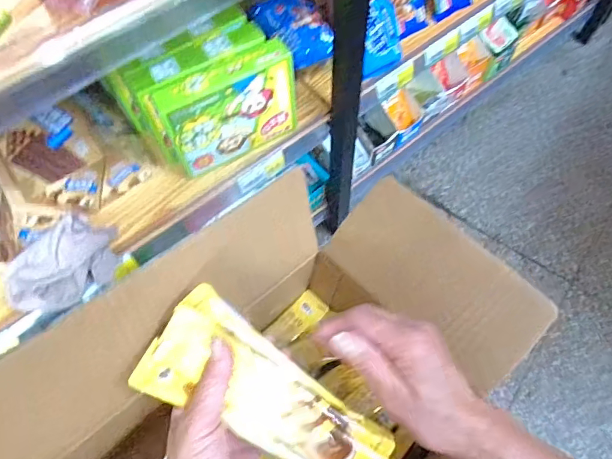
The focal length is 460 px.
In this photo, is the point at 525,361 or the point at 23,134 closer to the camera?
the point at 23,134

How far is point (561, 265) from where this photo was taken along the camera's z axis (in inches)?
38.41

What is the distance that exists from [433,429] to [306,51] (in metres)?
0.545

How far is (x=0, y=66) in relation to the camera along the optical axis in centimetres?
34.3

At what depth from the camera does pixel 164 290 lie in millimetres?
339

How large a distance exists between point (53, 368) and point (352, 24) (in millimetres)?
459

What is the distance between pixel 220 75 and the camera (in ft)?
1.770

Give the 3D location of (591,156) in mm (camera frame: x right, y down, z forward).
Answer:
(684, -176, 1099)

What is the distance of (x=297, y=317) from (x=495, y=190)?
2.413 ft

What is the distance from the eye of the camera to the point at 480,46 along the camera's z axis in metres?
1.004

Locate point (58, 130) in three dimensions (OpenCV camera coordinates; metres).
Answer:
(-0.314, -0.125, 0.583)

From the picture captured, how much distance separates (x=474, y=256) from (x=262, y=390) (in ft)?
0.725

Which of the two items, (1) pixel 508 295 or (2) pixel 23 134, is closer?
(1) pixel 508 295

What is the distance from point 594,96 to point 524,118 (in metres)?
0.215

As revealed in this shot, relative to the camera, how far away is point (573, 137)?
3.693ft

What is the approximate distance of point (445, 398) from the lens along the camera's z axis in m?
0.304

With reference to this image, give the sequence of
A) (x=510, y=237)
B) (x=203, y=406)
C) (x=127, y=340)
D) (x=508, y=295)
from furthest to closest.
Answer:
(x=510, y=237)
(x=508, y=295)
(x=127, y=340)
(x=203, y=406)

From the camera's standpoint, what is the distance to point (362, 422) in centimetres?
32.9

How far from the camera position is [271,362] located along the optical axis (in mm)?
329

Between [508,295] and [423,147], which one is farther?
[423,147]

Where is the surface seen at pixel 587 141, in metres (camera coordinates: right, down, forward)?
(0.687, -0.215, 1.123)

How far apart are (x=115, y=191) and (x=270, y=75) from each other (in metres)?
0.261

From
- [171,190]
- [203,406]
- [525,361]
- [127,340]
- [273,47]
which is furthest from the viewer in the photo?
[525,361]
